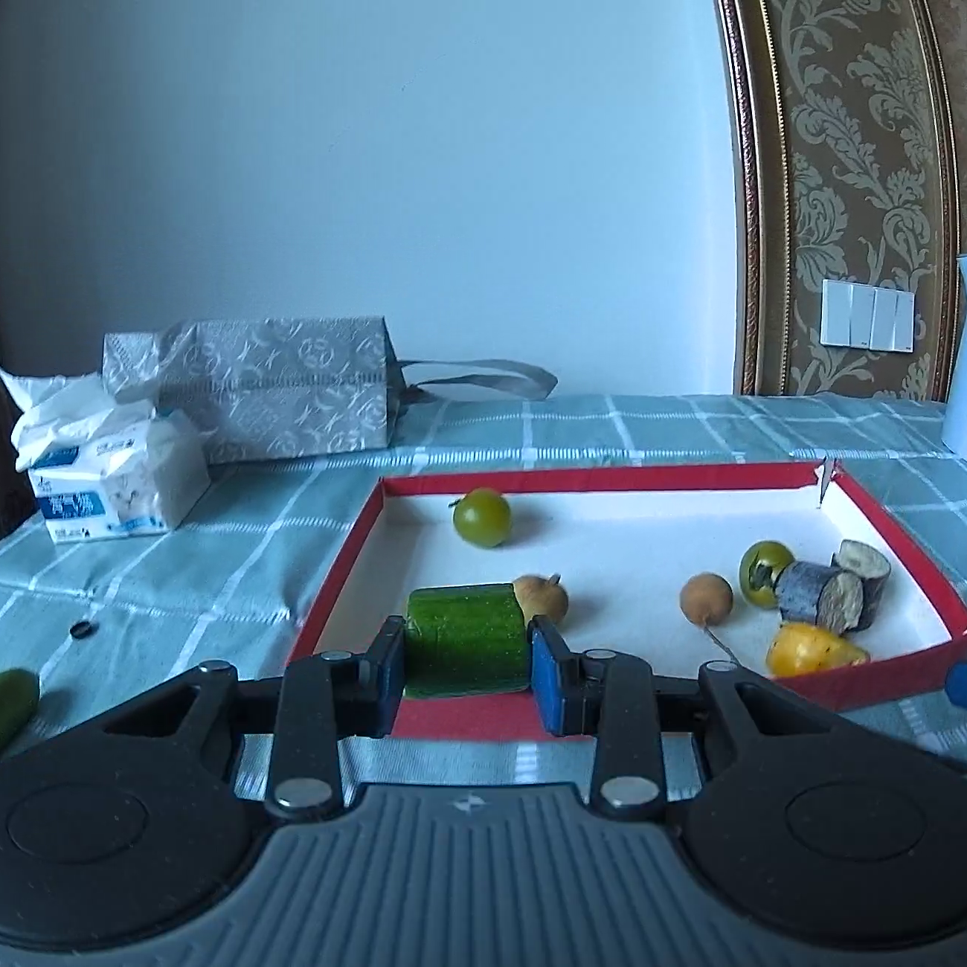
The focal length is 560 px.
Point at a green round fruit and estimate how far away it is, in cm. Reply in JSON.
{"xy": [483, 518], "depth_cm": 32.6}
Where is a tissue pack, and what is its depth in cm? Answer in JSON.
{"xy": [110, 477], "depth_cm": 35.4}
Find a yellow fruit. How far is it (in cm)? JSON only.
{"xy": [813, 651], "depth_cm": 19.1}
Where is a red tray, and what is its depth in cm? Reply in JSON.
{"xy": [593, 477], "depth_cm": 35.7}
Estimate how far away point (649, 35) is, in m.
0.532
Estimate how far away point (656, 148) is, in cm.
61.2
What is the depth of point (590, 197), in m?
0.654
